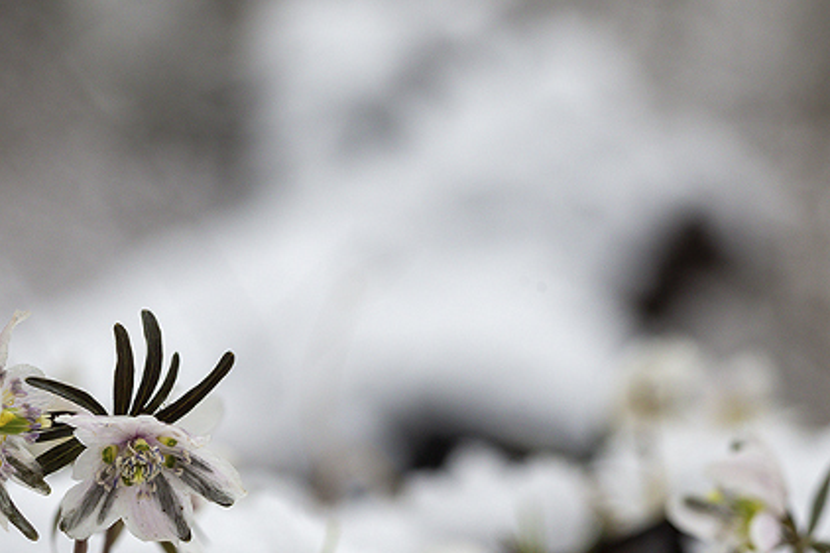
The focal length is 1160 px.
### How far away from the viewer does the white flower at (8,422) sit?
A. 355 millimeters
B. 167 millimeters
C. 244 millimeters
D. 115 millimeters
D

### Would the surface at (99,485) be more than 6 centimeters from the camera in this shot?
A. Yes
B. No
A

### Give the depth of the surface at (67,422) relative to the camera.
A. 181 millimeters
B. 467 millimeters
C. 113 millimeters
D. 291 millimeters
C

